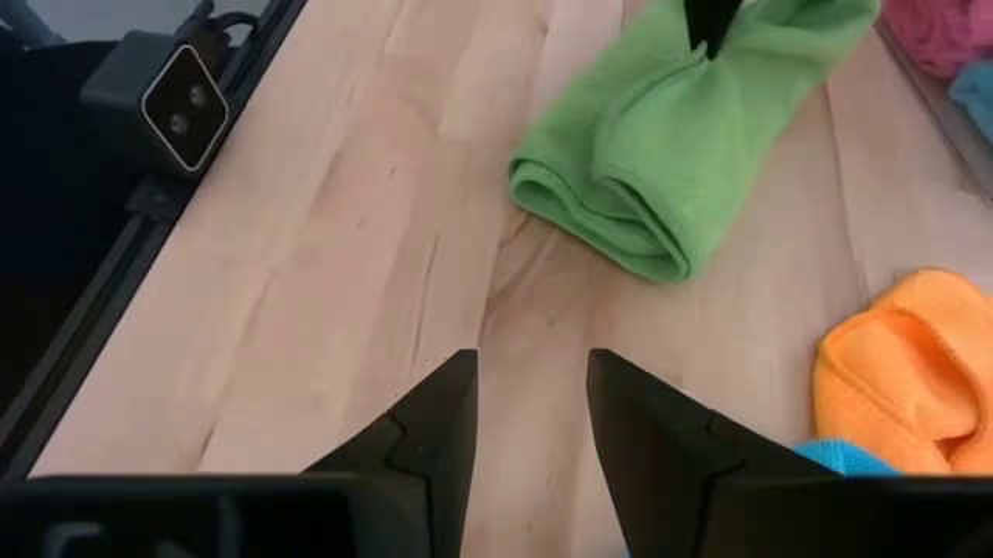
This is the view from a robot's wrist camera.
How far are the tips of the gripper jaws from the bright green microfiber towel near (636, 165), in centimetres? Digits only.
13.7

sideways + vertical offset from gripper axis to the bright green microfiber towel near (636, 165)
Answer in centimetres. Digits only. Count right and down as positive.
5.1, -2.7

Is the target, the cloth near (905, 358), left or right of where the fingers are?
right

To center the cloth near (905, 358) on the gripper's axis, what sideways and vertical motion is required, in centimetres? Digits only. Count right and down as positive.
17.2, 5.4

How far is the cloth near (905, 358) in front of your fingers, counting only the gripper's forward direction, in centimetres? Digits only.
10.0

